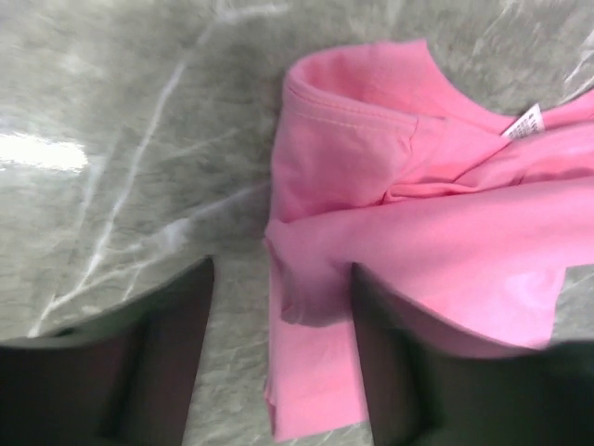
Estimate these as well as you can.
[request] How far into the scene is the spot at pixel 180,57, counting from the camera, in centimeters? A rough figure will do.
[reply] 14 centimeters from the camera.
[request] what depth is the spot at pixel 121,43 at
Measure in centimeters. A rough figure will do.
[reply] 13 centimeters, roughly.
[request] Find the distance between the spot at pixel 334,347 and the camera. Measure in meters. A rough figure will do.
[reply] I'd estimate 0.19 meters.
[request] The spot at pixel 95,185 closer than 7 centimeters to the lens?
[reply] Nope.
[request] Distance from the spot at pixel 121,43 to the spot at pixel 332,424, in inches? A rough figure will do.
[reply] I'd say 9 inches.
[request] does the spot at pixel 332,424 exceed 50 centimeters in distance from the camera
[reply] Nope.
